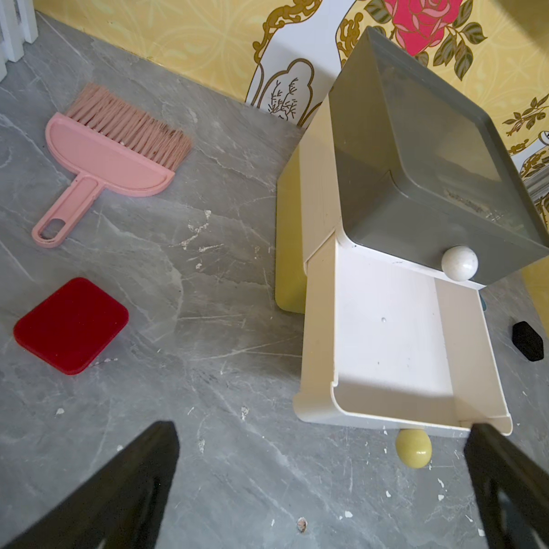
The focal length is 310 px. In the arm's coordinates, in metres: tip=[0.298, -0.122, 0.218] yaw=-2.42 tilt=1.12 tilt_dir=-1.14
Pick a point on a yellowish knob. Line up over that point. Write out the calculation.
Yellowish knob: at (412, 441)
Spot straight below the gripper: (183, 463)
Error right in the picture ≈ 0.152 m
Error up in the picture ≈ 0.013 m
Picture right, in the arm's axes = (cos(yaw), sin(yaw)) = (cos(-2.42), sin(-2.42)) = (-0.751, -0.661)
Picture up, in the arm's axes = (-sin(yaw), cos(yaw)) = (0.661, -0.751)
Move = error right × picture right + error up × picture up = 0.152 × (-0.751, -0.661) + 0.013 × (0.661, -0.751) = (-0.106, -0.110) m
Target = tip + move = (0.298, -0.122) + (-0.106, -0.110) = (0.192, -0.232) m
Distance to move = √((-0.106)² + (-0.110)²) = 0.153 m
Already lined up (within 0.02 m)? 0.153 ≥ 0.02, so no
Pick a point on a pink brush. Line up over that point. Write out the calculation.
Pink brush: at (123, 151)
Spot straight below the gripper: (183, 463)
Error right in the picture ≈ -0.127 m
Error up in the picture ≈ 0.275 m
Picture right, in the arm's axes = (cos(yaw), sin(yaw)) = (cos(-2.42), sin(-2.42)) = (-0.751, -0.661)
Picture up, in the arm's axes = (-sin(yaw), cos(yaw)) = (0.661, -0.751)
Move = error right × picture right + error up × picture up = -0.127 × (-0.751, -0.661) + 0.275 × (0.661, -0.751) = (0.277, -0.123) m
Target = tip + move = (0.298, -0.122) + (0.277, -0.123) = (0.575, -0.245) m
Distance to move = √(0.277² + (-0.123)²) = 0.303 m
Already lined up (within 0.02 m)? 0.303 ≥ 0.02, so no
